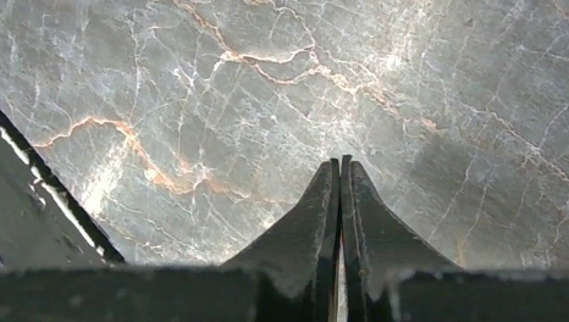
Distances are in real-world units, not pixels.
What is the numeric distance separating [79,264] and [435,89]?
19.2cm

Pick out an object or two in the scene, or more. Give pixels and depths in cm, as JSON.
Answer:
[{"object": "grey marbled tabletop", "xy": [563, 1], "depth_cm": 14.7}]

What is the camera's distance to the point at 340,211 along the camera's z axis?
109mm

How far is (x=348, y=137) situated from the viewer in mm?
189

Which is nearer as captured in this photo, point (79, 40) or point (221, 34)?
point (221, 34)

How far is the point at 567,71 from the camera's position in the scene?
14.9cm

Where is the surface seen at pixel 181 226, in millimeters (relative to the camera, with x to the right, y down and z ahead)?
(-43, 27, 235)

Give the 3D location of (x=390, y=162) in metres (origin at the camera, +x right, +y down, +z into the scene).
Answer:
(0.037, 0.001, 0.183)

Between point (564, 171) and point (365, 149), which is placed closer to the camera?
point (564, 171)

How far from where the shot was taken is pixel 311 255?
3.34 inches

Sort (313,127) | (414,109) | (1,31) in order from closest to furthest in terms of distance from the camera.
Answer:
(414,109)
(313,127)
(1,31)

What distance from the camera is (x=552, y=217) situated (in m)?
0.159

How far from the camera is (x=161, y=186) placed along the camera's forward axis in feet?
0.781

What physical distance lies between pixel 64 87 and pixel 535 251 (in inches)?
8.52

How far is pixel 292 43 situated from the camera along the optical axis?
7.67 inches

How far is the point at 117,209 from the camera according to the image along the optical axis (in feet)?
0.830

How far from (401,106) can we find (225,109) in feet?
0.241

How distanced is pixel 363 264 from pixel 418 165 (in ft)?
0.345
